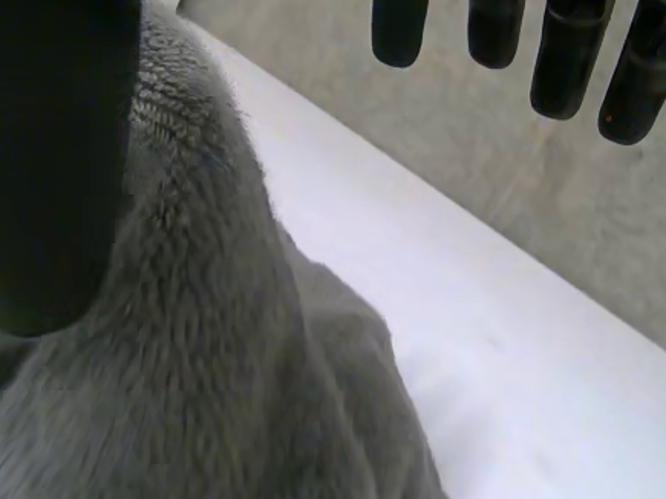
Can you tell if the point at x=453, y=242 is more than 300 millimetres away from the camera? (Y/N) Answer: Y
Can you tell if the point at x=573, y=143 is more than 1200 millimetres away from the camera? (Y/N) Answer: N
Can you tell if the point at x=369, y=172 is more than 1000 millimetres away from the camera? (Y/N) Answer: N
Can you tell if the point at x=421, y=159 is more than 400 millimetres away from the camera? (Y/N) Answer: Y
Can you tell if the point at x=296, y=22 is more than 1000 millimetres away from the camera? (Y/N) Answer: N
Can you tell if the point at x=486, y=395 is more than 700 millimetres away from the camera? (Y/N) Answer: N
